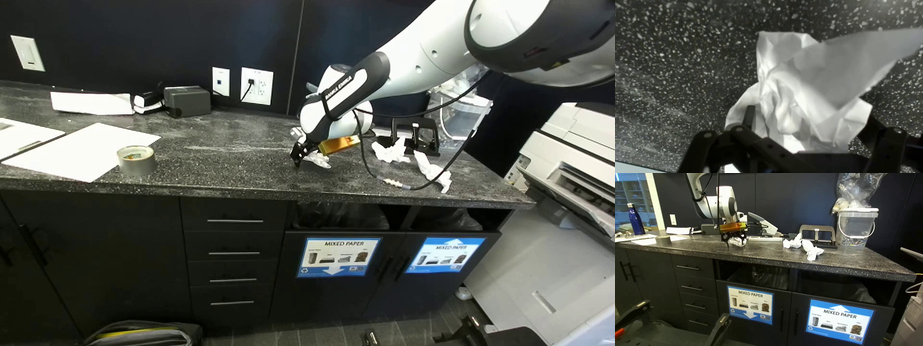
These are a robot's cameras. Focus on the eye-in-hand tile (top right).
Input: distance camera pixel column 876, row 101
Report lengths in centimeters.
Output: 15.0
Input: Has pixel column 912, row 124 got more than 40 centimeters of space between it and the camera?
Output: no
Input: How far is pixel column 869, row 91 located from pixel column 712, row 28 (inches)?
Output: 5.2
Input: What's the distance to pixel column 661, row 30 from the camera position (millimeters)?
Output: 134
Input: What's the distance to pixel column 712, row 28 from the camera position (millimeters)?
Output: 129
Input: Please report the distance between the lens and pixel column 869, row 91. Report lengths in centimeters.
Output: 14.4
